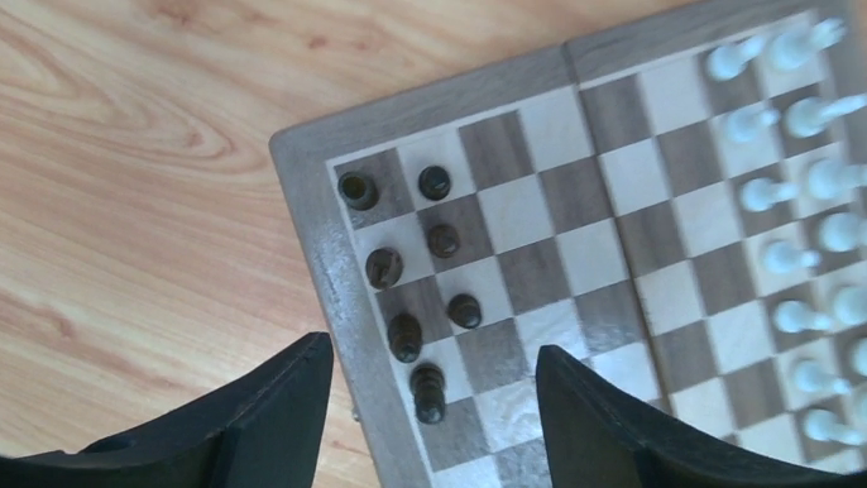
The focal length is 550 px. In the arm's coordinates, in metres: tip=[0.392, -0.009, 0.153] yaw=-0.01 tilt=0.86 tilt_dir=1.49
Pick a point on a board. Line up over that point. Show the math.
Board: at (604, 262)
Where the gripper would land: (413, 320)
Error right in the picture: about 0.091 m
Error up in the picture: about 0.029 m
Picture right, in the arm's axes = (cos(yaw), sin(yaw)) = (cos(-0.01), sin(-0.01)) = (1.000, -0.010)
Picture up, in the arm's axes = (-sin(yaw), cos(yaw)) = (0.010, 1.000)
Move = error right * picture right + error up * picture up = 0.091 * (1.000, -0.010) + 0.029 * (0.010, 1.000) = (0.091, 0.028) m
Goal = tip + move = (0.392, -0.009) + (0.091, 0.028) = (0.483, 0.019) m
Length of the move = sqrt(0.091^2 + 0.028^2) = 0.095 m
Already lined up (within 0.02 m)? 0.095 >= 0.02, so no
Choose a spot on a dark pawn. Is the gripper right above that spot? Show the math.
Dark pawn: at (426, 379)
Where the gripper would land: (413, 320)
Error right in the picture: about 0.006 m
Error up in the picture: about -0.027 m
Picture right, in the arm's axes = (cos(yaw), sin(yaw)) = (cos(-0.01), sin(-0.01)) = (1.000, -0.010)
Picture up, in the arm's axes = (-sin(yaw), cos(yaw)) = (0.010, 1.000)
Move = error right * picture right + error up * picture up = 0.006 * (1.000, -0.010) + (-0.027) * (0.010, 1.000) = (0.006, -0.027) m
Goal = tip + move = (0.392, -0.009) + (0.006, -0.027) = (0.398, -0.036) m
Length of the move = sqrt(0.006^2 + (-0.027)^2) = 0.028 m
Lined up (within 0.02 m)? 0.028 >= 0.02, so no
